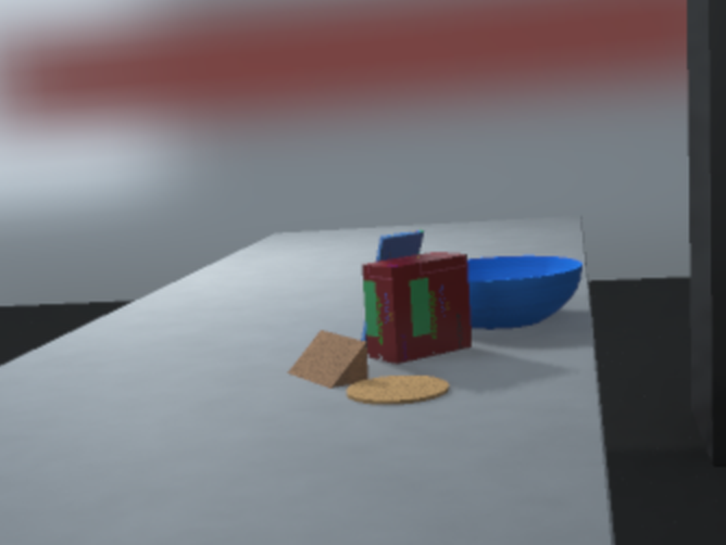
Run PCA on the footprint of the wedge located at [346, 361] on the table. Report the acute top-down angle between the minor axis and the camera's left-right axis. Approximately 31°.
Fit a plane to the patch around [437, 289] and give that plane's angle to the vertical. Approximately 0°.
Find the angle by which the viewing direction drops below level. Approximately 8°.
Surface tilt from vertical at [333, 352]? Approximately 48°.
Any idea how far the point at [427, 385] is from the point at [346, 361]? Approximately 0.084 m.
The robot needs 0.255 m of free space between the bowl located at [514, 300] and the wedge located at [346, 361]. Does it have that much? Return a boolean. False
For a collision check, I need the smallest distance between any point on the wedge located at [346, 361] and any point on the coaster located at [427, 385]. Approximately 0.008 m.
